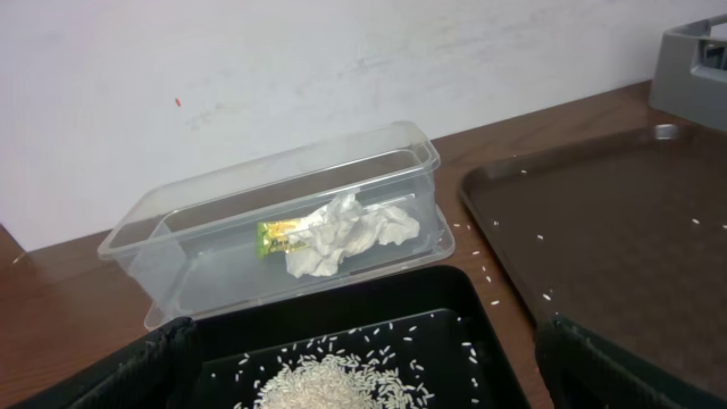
At which pixel can you see the brown serving tray, and how far away, in centimeters?

(613,228), 34 cm

Along the viewing direction, how far away is the yellow-green wrapper in centimeters? No need to be exact. Number only.

35

Locate a black tray and estimate the distance from the camera (centimeters).

(342,298), 30 cm

how far between pixel (316,270) and pixel (574,343)
Answer in centimeters. No need to be exact. Number only.

31

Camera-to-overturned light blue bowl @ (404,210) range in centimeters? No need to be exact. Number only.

can't see any overturned light blue bowl

